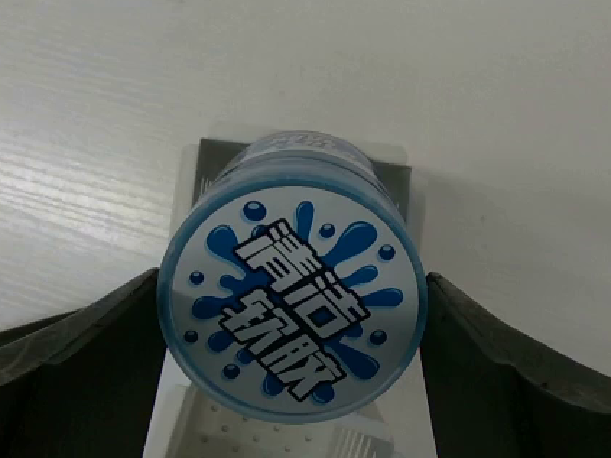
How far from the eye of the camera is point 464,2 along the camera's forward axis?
0.299m

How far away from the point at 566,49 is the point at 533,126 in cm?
4.6

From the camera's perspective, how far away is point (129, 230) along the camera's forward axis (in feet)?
0.970

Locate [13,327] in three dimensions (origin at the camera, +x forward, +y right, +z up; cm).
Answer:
(29.4, -15.0, -5.0)

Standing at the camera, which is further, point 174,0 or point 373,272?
point 174,0

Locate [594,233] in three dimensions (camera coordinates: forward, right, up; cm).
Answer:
(30.6, 15.8, -0.2)

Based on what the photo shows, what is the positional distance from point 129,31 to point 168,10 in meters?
0.023

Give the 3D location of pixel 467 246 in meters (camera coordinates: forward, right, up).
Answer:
(0.303, 0.087, -0.009)

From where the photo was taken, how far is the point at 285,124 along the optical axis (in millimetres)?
297

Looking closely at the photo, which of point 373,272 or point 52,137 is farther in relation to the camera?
point 52,137

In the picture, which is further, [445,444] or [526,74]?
[526,74]

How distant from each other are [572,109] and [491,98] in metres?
0.045

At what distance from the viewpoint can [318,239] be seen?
126 millimetres

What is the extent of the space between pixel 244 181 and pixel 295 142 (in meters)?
0.043

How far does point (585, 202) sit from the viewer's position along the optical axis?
0.305 m

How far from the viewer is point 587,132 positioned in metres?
0.304

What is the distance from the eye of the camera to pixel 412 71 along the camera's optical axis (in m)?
0.299

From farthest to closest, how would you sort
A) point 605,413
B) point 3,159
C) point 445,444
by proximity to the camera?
1. point 3,159
2. point 445,444
3. point 605,413

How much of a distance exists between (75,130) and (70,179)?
2.6cm

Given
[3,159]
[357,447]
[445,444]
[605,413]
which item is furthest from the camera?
[3,159]

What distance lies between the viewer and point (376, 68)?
0.298 m

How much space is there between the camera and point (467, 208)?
0.302 m

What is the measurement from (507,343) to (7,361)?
0.080m
